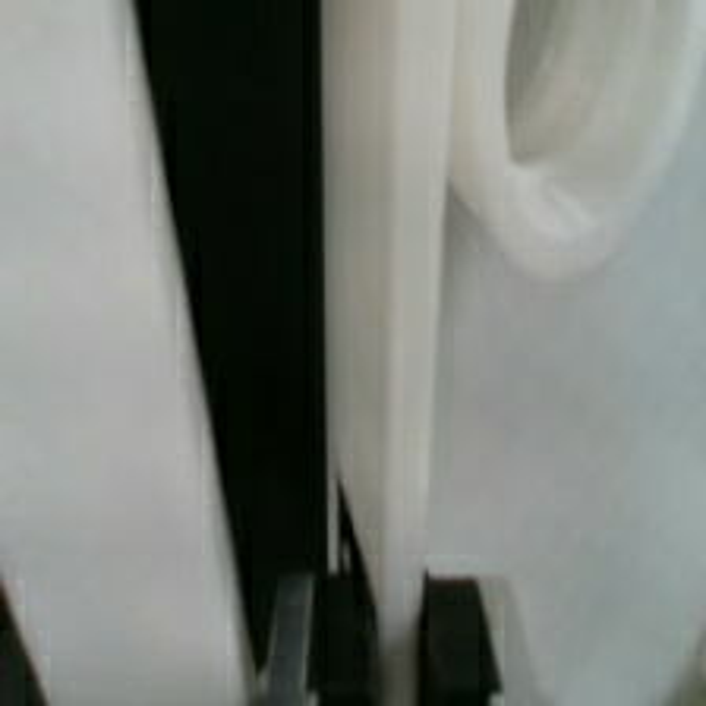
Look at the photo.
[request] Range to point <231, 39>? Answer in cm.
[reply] 7.2 centimeters.
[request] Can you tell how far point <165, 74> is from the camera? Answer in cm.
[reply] 7.0 centimeters.
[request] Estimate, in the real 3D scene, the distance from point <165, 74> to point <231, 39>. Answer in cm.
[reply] 1.0 centimeters.
